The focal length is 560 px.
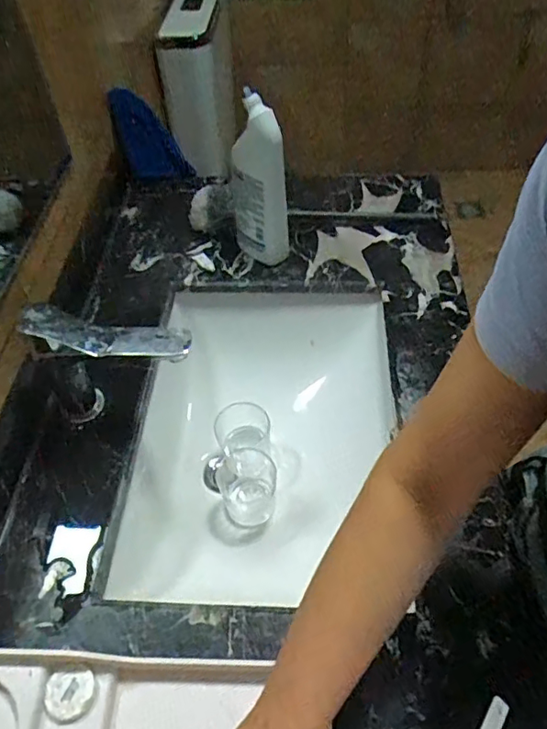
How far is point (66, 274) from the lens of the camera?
0.751 metres

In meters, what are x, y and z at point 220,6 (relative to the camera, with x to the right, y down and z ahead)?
(-0.134, -0.910, 1.417)

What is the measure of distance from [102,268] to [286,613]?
524 millimetres

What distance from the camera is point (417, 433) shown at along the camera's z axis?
380mm

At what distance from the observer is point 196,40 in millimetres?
1263

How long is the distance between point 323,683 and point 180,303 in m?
0.510

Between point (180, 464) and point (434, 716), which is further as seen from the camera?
point (180, 464)

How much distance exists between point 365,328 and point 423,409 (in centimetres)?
39.9

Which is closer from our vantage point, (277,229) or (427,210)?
(277,229)

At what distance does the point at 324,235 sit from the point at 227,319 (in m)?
0.205

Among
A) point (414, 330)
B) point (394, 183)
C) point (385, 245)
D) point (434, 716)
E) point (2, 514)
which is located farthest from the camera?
point (394, 183)

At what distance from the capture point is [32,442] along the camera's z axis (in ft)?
1.954

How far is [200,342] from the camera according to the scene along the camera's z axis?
2.427ft

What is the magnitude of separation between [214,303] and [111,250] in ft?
0.586

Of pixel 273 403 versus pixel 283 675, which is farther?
pixel 273 403

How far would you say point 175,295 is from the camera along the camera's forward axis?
2.511ft

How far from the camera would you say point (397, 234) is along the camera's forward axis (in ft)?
2.748

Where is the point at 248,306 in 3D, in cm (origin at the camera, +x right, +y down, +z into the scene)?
(-3.4, -8.0, 76.0)

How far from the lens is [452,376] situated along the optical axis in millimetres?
376

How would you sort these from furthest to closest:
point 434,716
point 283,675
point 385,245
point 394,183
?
point 394,183 > point 385,245 > point 434,716 > point 283,675

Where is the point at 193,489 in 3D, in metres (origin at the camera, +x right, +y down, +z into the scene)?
(-0.111, 0.173, 0.768)

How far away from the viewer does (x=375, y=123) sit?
886 millimetres

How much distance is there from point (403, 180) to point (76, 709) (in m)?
0.841
